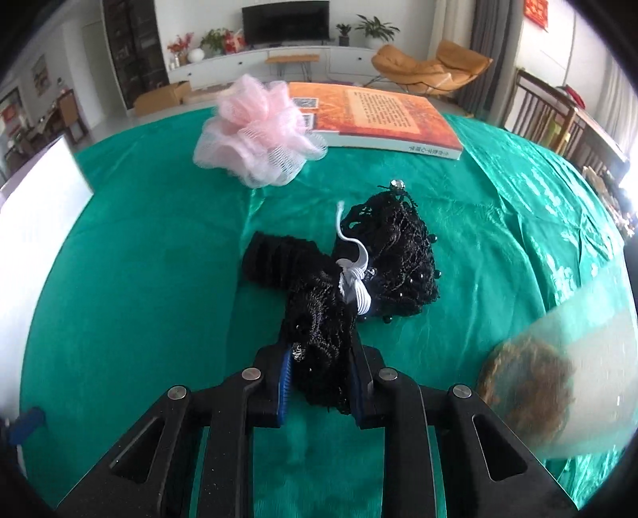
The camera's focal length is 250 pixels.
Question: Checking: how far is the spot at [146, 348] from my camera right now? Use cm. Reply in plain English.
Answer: The z-distance from the camera to the spot at [146, 348] is 11.6 centimeters.

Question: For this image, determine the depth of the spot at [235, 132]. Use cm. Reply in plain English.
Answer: In this image, the depth of the spot at [235, 132] is roughly 15.5 centimeters.

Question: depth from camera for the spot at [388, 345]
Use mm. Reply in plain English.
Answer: The camera is separated from the spot at [388, 345] by 118 millimeters.

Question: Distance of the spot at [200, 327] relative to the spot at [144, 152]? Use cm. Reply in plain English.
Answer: Straight-line distance, the spot at [144, 152] to the spot at [200, 327]: 28.4 centimeters.

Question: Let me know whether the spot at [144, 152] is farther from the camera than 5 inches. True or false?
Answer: true

